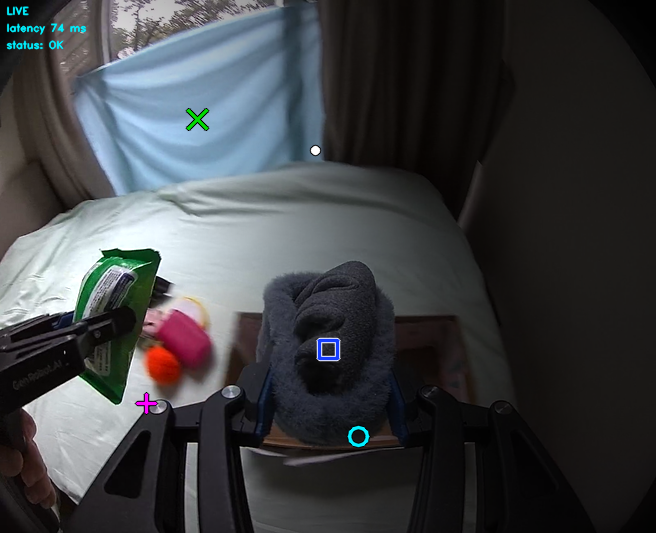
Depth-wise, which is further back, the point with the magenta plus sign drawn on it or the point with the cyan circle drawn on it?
point with the magenta plus sign drawn on it
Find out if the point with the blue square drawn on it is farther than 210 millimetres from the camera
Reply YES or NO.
NO
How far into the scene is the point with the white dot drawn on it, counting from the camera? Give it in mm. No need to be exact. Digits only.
939
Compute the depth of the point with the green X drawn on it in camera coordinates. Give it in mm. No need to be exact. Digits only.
774
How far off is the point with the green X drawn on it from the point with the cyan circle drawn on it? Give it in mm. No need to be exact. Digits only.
1139
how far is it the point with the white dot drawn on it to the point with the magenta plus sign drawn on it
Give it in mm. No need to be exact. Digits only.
1015
